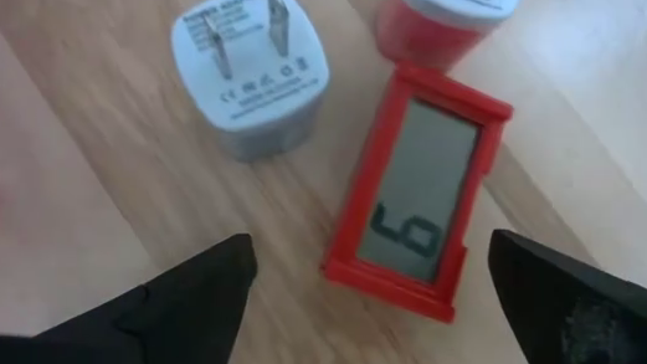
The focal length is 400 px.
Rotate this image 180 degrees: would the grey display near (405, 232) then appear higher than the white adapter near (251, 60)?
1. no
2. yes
2
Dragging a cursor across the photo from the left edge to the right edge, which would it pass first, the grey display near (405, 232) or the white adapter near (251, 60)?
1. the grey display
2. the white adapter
2
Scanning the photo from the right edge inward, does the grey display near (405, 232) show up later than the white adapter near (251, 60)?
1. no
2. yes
1
